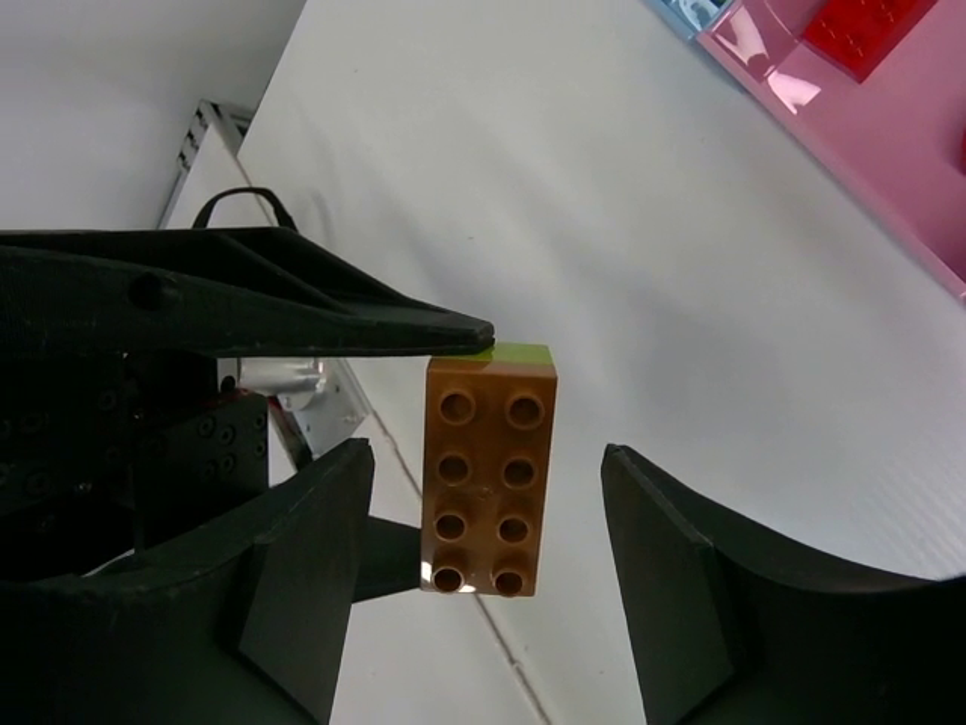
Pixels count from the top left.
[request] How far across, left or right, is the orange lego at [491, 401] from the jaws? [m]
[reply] 0.002m right
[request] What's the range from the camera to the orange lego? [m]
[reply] 0.143m
